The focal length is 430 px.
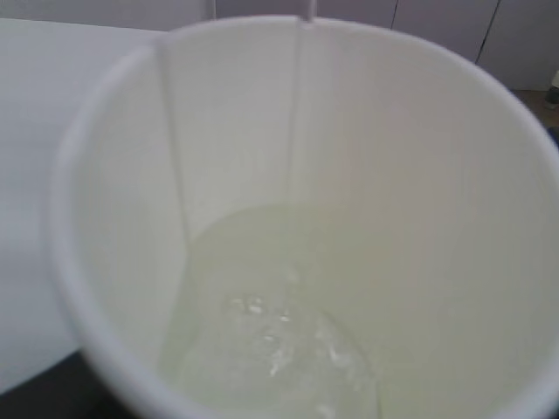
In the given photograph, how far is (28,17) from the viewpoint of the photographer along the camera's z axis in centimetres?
55.6

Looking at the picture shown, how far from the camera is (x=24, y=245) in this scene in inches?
9.73

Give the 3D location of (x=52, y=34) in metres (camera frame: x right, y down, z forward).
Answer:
(-0.245, -0.174, 0.468)

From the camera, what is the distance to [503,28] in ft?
5.256

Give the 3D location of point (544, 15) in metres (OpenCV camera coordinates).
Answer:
(0.960, -0.653, 1.567)

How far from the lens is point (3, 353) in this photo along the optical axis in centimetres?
19.8

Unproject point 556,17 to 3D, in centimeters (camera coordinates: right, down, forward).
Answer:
(101.1, -64.8, 157.6)

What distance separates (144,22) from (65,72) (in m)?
0.243

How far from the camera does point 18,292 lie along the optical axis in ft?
0.733

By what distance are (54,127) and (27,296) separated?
0.163m

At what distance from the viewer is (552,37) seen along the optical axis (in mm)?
1631

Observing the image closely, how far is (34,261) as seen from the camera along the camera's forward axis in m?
0.239

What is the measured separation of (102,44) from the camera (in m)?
0.459

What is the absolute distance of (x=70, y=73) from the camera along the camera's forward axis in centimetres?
40.6
